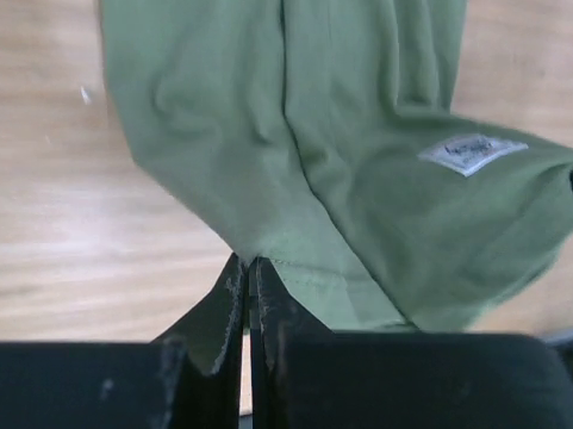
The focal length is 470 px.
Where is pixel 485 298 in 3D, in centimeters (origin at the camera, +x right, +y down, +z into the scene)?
(9.3, 3.9, 22.4)

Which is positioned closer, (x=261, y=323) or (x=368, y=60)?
(x=261, y=323)

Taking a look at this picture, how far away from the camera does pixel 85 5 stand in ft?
0.67

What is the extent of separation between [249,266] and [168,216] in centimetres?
13.3

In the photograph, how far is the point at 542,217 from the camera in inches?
8.84

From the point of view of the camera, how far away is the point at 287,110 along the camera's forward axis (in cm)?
26.1

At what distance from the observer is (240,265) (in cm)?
13.3

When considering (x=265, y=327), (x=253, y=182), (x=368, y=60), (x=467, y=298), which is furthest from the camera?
(x=368, y=60)

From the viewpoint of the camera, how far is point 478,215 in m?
0.23

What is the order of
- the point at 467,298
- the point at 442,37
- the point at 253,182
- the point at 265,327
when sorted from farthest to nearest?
the point at 442,37 → the point at 253,182 → the point at 467,298 → the point at 265,327

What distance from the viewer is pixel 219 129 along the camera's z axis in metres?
0.25

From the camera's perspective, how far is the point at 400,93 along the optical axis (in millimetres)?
294

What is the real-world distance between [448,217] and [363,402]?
0.21 metres

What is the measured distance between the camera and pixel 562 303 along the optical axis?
47.9cm

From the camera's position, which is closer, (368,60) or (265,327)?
(265,327)

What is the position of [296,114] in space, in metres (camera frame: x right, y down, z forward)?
(0.005, -0.056, 0.263)

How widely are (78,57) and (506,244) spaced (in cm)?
21.7

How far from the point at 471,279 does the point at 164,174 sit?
158 mm

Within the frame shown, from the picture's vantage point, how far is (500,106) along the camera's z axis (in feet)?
1.14

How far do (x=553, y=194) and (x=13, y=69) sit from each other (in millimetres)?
253

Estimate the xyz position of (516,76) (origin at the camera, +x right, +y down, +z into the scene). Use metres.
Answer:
(0.166, -0.100, 0.344)

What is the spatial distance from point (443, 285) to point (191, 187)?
0.13 meters

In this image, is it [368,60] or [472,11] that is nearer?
[368,60]
